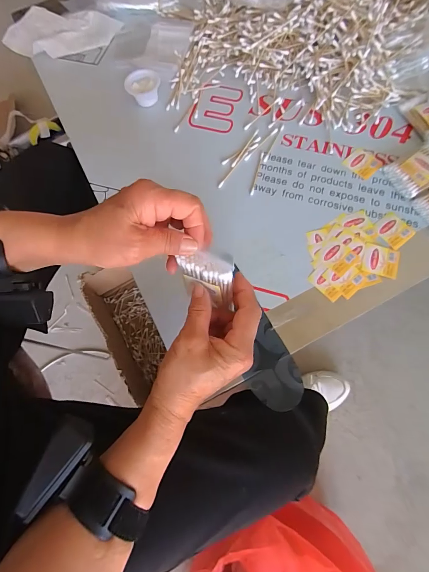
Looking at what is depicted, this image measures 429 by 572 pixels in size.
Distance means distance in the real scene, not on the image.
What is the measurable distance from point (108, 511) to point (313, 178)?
43.4 centimetres

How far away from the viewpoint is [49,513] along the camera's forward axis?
231 millimetres

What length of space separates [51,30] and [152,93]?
25.7 cm

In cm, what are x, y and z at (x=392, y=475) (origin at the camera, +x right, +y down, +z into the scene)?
(41.3, 44.1, 70.4)

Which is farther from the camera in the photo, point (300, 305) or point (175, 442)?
point (300, 305)

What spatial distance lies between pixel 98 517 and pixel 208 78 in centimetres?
57.3

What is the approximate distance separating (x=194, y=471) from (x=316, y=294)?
0.237m

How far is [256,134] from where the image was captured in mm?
447

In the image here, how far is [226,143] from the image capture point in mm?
448

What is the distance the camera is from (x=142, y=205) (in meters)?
0.235

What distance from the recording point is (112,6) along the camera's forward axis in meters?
0.539

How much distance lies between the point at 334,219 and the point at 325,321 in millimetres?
139

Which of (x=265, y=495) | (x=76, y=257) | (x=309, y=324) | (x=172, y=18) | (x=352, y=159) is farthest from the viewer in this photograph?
(x=172, y=18)

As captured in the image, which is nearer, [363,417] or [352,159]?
[352,159]

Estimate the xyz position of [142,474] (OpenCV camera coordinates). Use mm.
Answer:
(-56, 146, 235)

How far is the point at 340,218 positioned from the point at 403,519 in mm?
713

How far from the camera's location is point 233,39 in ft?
1.607

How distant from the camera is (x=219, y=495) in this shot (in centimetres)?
27.5

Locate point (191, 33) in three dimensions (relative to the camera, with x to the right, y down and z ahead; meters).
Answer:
(-0.039, -0.418, 0.500)

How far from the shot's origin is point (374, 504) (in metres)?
0.681

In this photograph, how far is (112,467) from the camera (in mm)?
236

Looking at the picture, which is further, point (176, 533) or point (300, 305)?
point (300, 305)

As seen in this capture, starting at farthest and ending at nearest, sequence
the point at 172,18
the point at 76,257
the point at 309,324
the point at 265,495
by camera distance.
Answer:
the point at 172,18
the point at 309,324
the point at 265,495
the point at 76,257
